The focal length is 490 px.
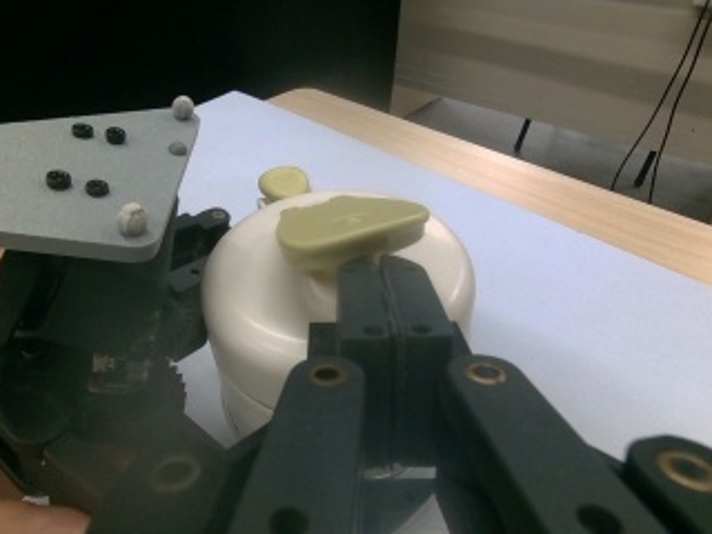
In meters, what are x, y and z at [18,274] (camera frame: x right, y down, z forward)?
(-0.066, 0.002, 0.092)

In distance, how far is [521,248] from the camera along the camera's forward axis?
319 mm

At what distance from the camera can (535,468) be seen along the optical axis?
2.06 inches

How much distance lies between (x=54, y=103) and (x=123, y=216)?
754mm

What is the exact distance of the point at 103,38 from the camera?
69.6 cm

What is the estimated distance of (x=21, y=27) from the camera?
0.609 metres

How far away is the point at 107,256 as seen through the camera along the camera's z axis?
0.269 ft

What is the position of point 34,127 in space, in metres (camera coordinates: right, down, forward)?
(-0.070, -0.030, 0.101)

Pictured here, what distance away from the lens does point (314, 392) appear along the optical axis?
0.064 meters

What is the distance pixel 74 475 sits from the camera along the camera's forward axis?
0.100 metres

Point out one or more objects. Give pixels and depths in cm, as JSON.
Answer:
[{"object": "small yellow knob", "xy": [285, 181], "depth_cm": 17.6}, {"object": "cream-white round container", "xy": [245, 317], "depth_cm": 10.7}]

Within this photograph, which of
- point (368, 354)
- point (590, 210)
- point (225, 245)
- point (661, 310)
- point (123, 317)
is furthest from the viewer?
point (590, 210)

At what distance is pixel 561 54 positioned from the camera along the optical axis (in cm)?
126.3

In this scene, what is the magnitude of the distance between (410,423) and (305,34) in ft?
3.548

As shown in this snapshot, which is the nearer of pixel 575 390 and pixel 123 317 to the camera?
pixel 123 317

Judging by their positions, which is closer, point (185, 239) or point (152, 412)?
point (152, 412)

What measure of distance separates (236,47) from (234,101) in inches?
17.94

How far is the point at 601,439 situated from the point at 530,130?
5.621ft
